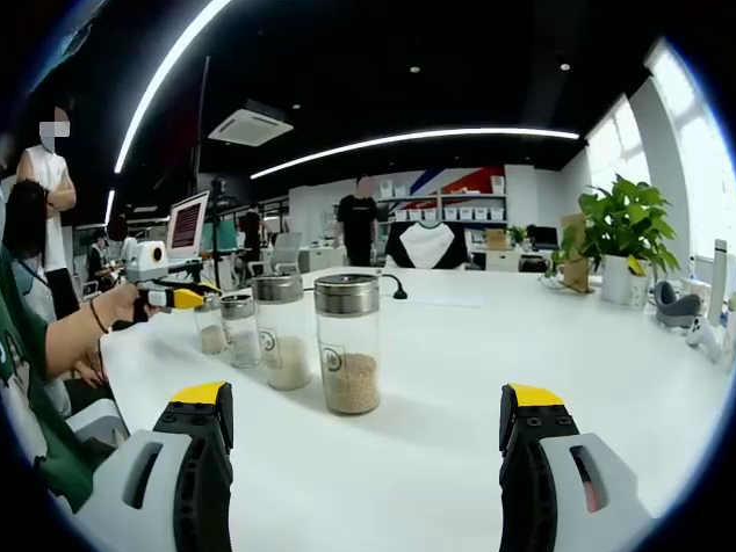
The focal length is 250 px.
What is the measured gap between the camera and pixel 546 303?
50.1cm

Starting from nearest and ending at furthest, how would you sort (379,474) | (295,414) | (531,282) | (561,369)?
(379,474) → (295,414) → (561,369) → (531,282)

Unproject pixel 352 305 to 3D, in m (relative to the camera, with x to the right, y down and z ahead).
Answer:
(-0.012, 0.023, 0.185)

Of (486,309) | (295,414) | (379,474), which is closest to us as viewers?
(379,474)

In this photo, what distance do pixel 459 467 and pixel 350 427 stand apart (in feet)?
0.325

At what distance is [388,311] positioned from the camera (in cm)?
52.0

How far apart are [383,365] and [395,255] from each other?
117.7cm

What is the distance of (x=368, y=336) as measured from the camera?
19.4 centimetres

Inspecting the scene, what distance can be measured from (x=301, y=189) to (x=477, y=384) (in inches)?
246.88

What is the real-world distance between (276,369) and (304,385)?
3.8 centimetres

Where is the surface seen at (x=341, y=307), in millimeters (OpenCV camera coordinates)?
(-20, 24, 185)

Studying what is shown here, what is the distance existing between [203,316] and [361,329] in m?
0.256

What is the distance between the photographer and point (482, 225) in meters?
4.600

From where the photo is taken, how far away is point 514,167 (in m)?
4.195

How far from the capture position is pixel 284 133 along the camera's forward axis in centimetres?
325.9

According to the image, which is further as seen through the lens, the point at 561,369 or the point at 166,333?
the point at 166,333

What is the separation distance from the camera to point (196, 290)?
31.3cm

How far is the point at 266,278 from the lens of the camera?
0.722 feet

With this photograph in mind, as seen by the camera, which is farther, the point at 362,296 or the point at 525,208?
the point at 525,208

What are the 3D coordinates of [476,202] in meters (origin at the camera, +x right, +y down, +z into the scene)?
(2.287, -1.554, 4.633)

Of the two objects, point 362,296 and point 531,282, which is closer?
point 362,296

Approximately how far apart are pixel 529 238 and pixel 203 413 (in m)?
3.357

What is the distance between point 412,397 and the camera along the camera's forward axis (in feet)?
0.734
